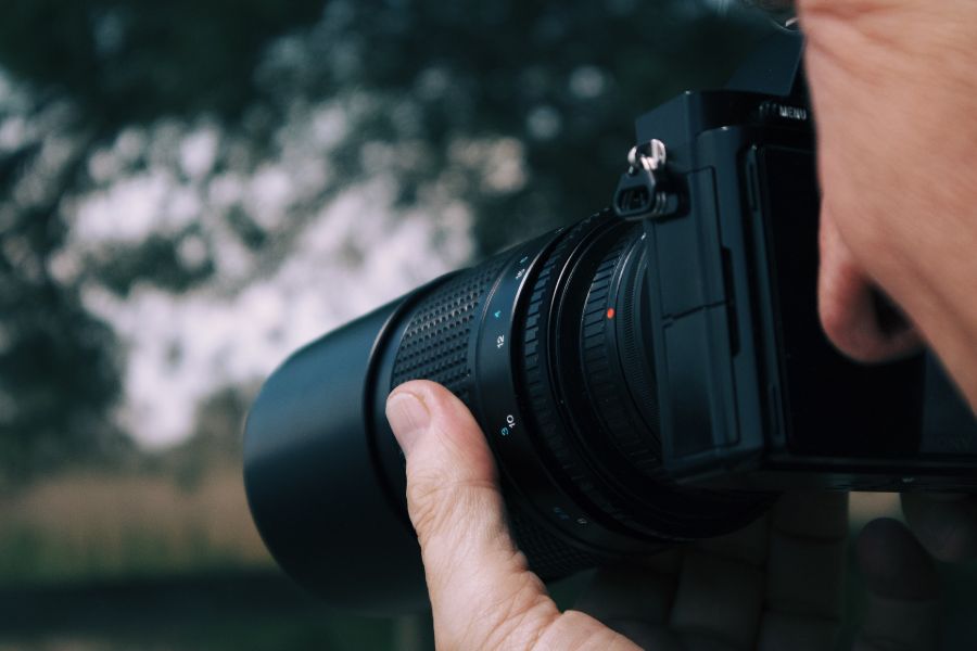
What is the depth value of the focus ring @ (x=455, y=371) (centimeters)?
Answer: 39.2cm
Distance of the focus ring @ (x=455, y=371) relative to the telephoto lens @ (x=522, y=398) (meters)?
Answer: 0.023m
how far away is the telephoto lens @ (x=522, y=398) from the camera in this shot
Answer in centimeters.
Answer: 37.5cm
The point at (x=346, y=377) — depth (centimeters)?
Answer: 42.3cm
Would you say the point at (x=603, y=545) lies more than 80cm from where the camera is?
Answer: no
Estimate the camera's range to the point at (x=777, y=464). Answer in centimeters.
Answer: 31.2cm
